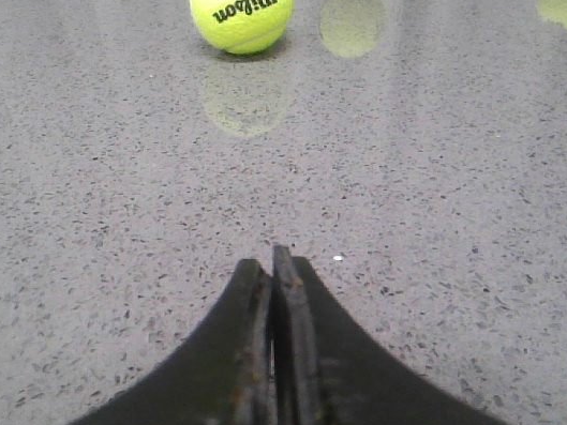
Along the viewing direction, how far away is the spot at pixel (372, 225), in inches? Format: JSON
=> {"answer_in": 8.3}
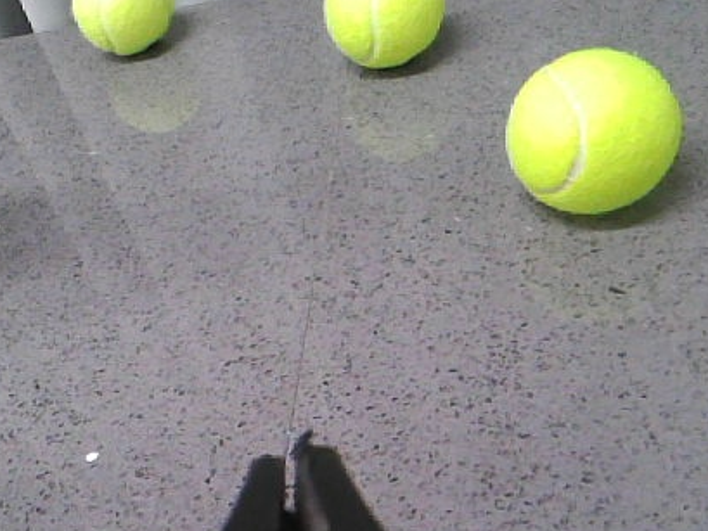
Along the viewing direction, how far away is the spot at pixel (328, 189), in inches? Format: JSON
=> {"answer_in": 16.8}
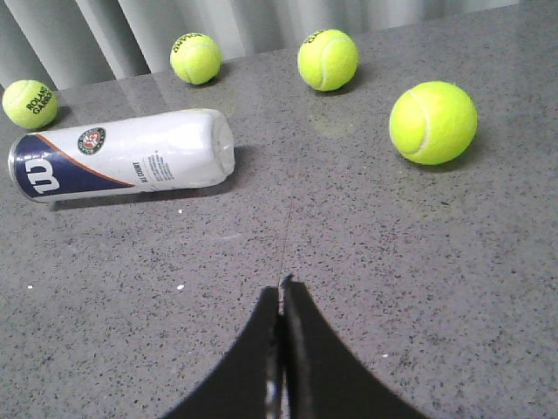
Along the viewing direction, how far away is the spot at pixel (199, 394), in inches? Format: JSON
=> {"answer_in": 2.7}
